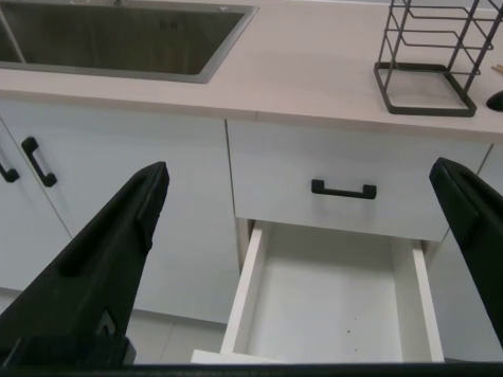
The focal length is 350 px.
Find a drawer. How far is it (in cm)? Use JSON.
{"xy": [334, 305], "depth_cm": 71.6}
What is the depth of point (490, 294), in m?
0.10
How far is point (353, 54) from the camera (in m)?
0.64
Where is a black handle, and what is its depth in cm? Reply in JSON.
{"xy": [30, 145], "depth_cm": 59.2}
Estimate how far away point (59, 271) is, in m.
0.08
